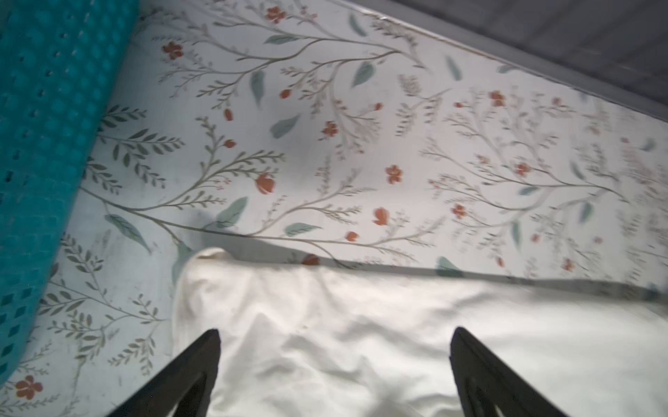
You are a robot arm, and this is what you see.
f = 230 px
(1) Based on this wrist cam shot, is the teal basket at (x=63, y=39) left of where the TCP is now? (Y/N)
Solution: Y
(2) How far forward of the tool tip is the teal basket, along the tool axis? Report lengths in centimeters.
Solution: Looks like 9.9cm.
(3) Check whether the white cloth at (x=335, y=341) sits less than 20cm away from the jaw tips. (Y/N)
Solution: Y
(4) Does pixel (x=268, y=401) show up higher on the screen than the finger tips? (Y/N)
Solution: N.
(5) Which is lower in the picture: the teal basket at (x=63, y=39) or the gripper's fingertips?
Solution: The gripper's fingertips are lower in the picture.
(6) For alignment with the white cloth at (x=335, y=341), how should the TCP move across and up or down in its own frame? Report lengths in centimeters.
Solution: It's 0.2cm right and 9.2cm down.
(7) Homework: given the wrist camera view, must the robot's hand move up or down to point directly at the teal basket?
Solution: Up, as the camera sees it.
